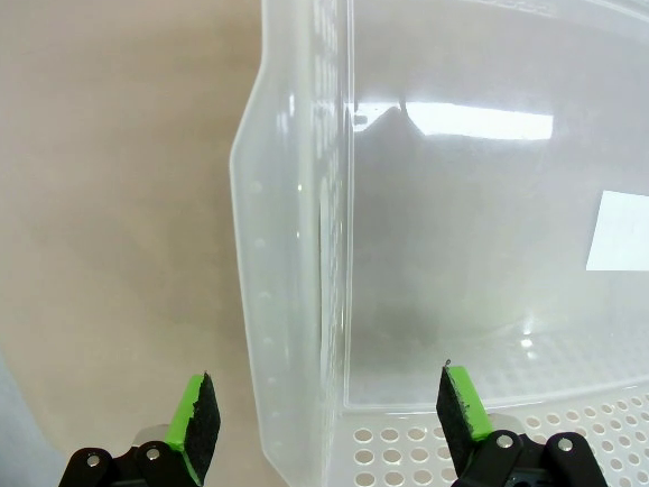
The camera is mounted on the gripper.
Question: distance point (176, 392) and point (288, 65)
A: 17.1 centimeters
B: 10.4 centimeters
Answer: A: 17.1 centimeters

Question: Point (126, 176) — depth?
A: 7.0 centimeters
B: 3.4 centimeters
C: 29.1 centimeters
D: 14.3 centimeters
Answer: D: 14.3 centimeters

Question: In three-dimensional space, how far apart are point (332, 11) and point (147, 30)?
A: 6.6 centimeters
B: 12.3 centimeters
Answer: A: 6.6 centimeters

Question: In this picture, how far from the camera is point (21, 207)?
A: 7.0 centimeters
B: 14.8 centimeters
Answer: B: 14.8 centimeters

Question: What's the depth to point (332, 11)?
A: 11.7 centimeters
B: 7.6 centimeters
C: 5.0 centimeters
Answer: A: 11.7 centimeters

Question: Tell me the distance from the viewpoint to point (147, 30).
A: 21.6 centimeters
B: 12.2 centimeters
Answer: B: 12.2 centimeters

